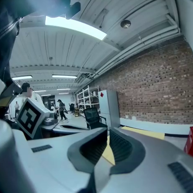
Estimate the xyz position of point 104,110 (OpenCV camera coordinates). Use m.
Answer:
(0.275, 0.495, 2.220)

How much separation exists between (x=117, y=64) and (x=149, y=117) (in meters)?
2.195

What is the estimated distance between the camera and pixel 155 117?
3.949ft

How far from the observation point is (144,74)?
1.398 metres

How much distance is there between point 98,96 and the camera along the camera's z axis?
10.804 ft

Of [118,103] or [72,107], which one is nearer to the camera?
[118,103]

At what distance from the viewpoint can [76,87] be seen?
16.095 feet

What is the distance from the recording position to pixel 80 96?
197.75 inches

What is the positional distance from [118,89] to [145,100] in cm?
107.5

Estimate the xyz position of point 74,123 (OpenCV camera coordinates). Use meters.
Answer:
(-1.385, 1.584, 3.644)

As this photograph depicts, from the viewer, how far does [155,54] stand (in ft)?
3.338

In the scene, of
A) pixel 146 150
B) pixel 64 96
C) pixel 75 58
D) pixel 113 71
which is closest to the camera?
pixel 146 150

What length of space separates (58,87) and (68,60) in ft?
10.416

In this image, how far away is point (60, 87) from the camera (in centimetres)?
477.8

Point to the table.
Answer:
(143,132)

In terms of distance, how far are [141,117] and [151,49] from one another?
206.3 cm

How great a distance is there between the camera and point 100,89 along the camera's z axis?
11.067ft

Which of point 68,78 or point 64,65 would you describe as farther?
point 68,78
